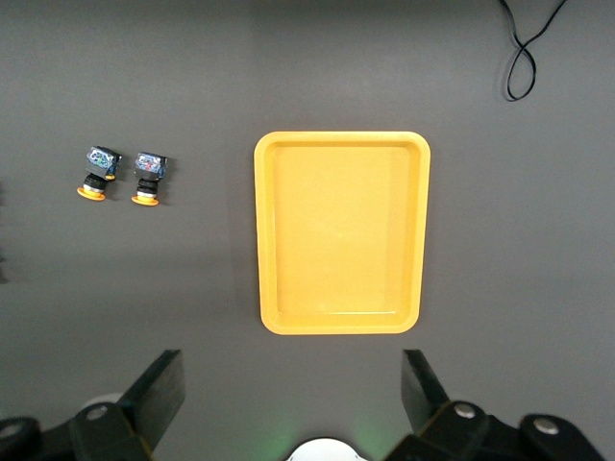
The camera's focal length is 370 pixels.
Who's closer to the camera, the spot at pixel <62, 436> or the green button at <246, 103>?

Green button not visible

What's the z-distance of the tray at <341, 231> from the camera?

0.615 m

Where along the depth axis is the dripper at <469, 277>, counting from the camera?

Not in this picture

